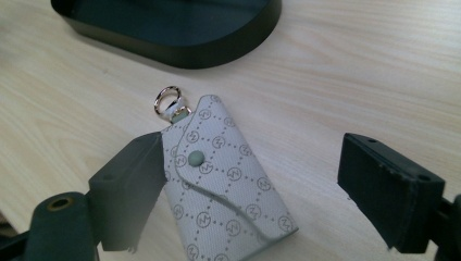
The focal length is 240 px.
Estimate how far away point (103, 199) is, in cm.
6.4
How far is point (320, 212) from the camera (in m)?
0.146
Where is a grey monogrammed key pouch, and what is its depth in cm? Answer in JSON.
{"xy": [231, 213], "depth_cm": 13.5}
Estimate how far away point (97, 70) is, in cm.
25.2
